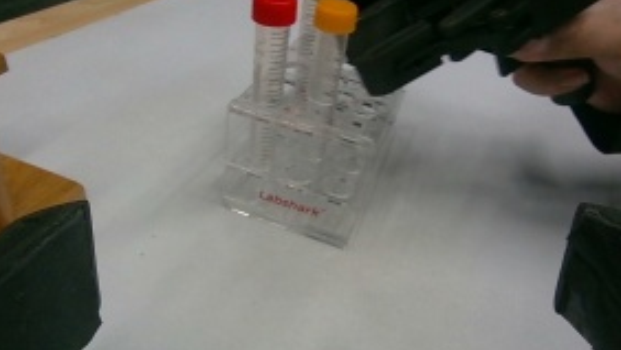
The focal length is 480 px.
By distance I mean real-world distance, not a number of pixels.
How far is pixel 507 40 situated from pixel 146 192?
214mm

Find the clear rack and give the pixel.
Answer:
[311,175]

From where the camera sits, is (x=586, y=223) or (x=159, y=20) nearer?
(x=586, y=223)

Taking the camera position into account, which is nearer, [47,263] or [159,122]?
[47,263]

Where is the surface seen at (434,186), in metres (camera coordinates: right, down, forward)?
(0.087, 0.008, 0.342)

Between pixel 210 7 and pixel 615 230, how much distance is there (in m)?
0.527

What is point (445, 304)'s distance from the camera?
0.258m

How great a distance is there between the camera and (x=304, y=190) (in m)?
0.268

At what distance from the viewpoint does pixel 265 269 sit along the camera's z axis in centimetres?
25.8

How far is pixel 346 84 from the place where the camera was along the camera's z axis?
0.971 feet

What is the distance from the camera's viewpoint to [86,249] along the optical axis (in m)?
0.078

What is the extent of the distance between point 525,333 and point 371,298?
0.269 feet

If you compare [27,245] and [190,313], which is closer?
[27,245]

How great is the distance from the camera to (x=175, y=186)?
0.980 feet

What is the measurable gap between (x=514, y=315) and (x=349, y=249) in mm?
95

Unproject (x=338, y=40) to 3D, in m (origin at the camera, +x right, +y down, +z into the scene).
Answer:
(0.013, -0.068, 0.247)

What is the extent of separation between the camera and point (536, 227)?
32.3 centimetres

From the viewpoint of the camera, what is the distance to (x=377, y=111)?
0.277 m
